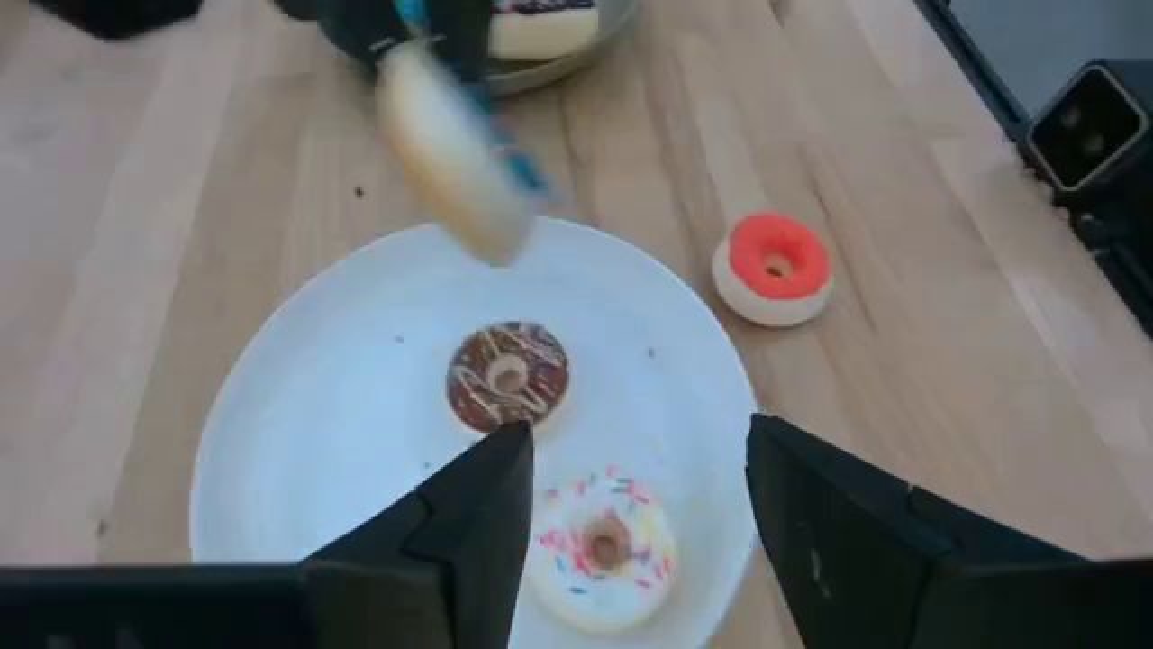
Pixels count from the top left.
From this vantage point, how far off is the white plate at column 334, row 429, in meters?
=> roughly 0.223 m
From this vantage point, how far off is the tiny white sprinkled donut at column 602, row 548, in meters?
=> roughly 0.186 m
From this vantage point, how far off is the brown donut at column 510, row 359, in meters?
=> roughly 0.220 m
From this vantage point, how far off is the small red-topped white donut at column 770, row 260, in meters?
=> roughly 0.248 m
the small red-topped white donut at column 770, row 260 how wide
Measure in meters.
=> roughly 0.048 m
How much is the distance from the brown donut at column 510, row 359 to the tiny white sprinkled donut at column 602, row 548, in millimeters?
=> roughly 75 mm
